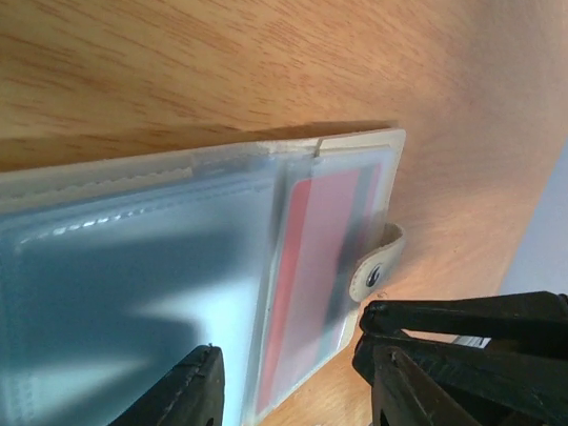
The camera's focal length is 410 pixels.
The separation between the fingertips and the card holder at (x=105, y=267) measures 0.049 m.
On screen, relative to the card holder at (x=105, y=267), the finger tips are lower.
